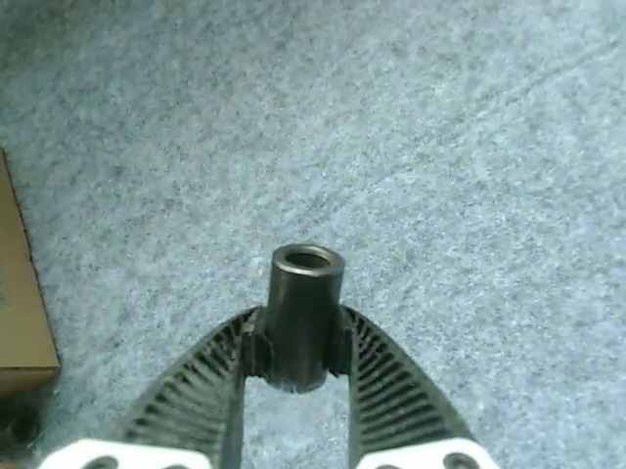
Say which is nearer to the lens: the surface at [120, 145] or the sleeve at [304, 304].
the sleeve at [304, 304]
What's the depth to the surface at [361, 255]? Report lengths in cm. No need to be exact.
approx. 20 cm
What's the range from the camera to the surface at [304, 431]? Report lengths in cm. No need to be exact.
approx. 19 cm
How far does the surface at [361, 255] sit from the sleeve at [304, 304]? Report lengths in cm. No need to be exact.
approx. 10 cm
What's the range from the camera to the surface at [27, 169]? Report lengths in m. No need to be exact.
approx. 0.26 m
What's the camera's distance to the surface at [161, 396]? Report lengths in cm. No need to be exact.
approx. 8 cm
